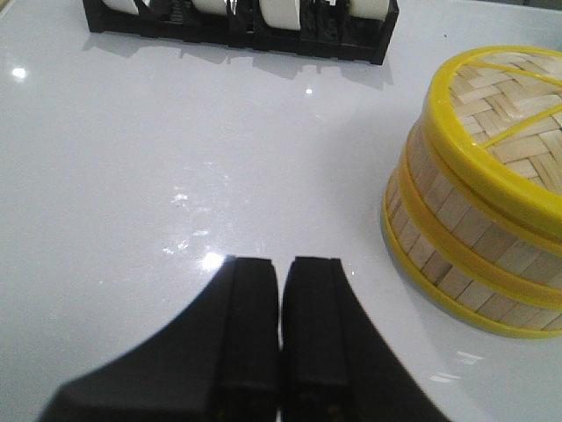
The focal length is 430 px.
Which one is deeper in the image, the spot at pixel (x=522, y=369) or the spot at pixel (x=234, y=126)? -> spot at pixel (x=234, y=126)
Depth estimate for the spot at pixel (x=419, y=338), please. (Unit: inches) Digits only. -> 14.1
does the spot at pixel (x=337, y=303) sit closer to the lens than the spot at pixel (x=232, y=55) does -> yes
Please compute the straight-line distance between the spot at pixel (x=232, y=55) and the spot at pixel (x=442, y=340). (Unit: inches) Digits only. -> 17.0
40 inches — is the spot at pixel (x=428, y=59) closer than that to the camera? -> yes
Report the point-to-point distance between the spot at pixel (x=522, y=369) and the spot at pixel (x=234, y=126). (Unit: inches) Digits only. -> 14.3
